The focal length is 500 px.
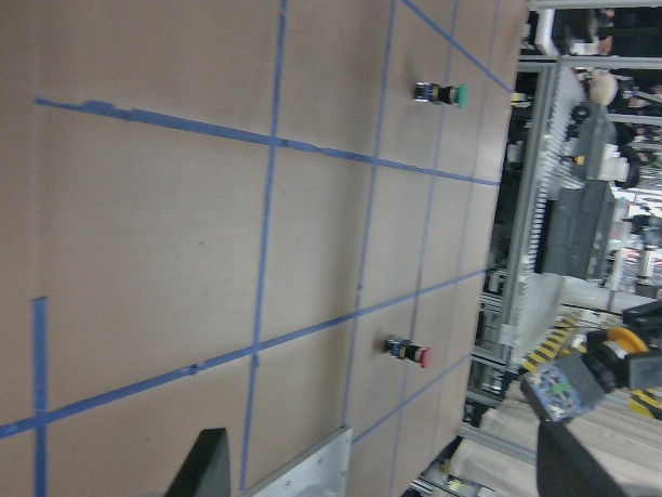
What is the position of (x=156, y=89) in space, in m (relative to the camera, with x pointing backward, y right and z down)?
(-0.368, -0.127, -0.115)

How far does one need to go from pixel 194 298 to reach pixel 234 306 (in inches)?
1.74

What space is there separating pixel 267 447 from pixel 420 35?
49.7 centimetres

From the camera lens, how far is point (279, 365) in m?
0.518

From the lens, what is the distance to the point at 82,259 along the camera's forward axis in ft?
1.159

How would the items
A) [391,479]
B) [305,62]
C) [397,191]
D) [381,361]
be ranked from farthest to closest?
[391,479] → [381,361] → [397,191] → [305,62]

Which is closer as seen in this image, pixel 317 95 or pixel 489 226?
pixel 317 95

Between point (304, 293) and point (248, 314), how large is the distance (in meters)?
0.074

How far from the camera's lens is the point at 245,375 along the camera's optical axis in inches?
19.06

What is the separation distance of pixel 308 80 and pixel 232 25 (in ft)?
0.303

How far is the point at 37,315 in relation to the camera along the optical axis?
0.339m

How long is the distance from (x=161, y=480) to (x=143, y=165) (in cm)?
27.0

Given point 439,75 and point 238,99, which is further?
point 439,75

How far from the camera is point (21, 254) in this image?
32.5cm

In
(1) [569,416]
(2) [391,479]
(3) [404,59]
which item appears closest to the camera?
(1) [569,416]

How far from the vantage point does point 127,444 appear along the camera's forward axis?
1.328ft

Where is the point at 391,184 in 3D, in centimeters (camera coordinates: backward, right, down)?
(-61.1, 7.3, -7.8)

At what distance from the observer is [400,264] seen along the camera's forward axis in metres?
0.674

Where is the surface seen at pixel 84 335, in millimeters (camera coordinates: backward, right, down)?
(-365, -178, 63)

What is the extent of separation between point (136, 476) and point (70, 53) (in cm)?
32.7

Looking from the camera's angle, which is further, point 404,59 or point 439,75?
point 439,75

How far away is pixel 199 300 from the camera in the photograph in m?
0.430

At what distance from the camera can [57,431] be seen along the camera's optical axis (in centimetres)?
36.3
